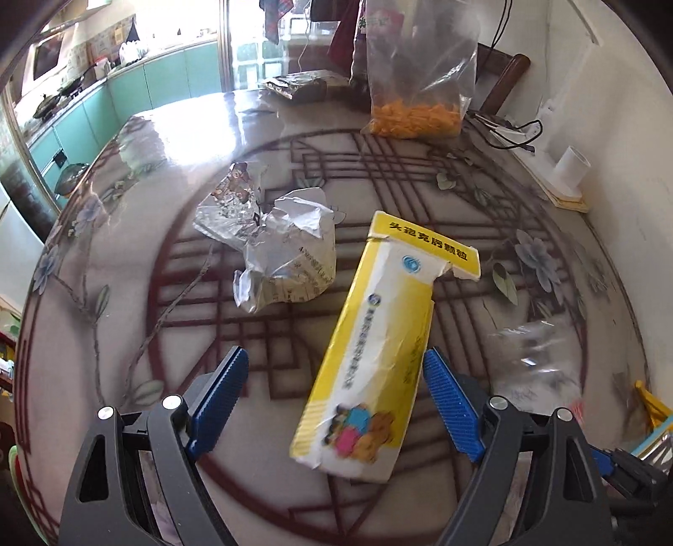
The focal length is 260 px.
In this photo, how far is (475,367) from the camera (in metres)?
0.162

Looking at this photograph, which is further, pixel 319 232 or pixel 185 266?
pixel 185 266

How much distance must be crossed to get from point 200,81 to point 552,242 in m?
2.584

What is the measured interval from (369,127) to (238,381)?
1.119ft

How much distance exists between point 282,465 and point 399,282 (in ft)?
0.406

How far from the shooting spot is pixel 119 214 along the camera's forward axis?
20.0 centimetres

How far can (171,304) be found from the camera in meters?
0.162

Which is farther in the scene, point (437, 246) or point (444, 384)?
point (437, 246)

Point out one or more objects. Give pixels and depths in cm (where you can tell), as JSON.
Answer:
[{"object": "dark foil packet", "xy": [299, 84], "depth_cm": 32.5}, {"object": "white cup", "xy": [570, 166]}]

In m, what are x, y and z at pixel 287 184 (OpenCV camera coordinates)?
(-0.048, -0.095, 0.233)

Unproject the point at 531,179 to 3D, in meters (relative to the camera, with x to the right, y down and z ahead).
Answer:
(0.336, -0.179, 0.326)

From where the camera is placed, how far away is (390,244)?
14.0 centimetres

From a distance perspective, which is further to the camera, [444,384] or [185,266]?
[185,266]

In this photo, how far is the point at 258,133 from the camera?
283mm

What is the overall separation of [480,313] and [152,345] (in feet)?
0.816

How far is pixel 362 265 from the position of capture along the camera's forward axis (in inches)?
5.21

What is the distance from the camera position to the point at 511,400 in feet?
0.489

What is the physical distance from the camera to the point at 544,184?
0.309 metres
